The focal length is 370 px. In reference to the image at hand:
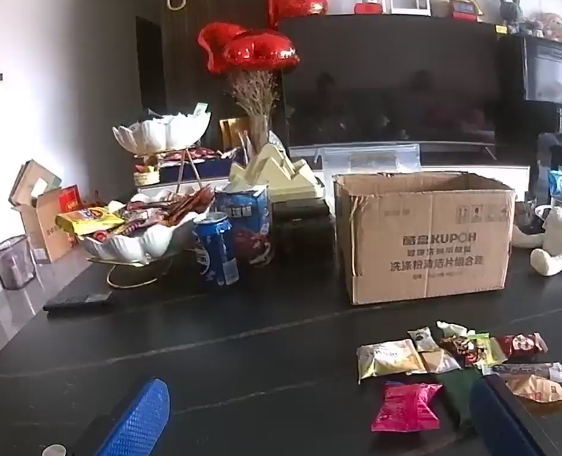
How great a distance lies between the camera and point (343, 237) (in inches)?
19.79

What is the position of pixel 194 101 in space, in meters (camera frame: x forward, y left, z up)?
(1.920, 0.491, 0.715)

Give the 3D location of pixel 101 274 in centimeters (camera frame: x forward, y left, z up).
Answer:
(67.8, 37.0, -8.4)

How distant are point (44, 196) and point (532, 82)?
2.94 m

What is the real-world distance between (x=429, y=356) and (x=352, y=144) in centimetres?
165.1

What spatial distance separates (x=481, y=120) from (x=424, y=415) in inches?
75.90

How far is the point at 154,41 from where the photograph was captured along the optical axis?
3605mm

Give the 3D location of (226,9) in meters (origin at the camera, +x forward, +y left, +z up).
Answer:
(1.736, 0.325, 1.210)

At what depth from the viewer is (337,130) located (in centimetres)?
184.8

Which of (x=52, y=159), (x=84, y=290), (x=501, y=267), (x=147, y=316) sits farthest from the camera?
(x=52, y=159)

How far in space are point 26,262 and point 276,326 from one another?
6.689ft

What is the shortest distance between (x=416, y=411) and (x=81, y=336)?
464 millimetres

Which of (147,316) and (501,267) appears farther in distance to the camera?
(147,316)

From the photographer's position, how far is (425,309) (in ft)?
1.46

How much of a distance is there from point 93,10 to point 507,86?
3.43m

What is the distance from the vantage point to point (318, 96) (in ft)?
5.87

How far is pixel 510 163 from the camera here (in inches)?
60.78

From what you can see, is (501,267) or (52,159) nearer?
(501,267)

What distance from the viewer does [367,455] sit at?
25.0cm

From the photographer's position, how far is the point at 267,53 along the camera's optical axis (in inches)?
58.87

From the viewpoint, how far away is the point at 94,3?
8.686ft

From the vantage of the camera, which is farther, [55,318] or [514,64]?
[514,64]

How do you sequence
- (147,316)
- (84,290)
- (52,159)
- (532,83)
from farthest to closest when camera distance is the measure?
(52,159) > (532,83) > (84,290) > (147,316)
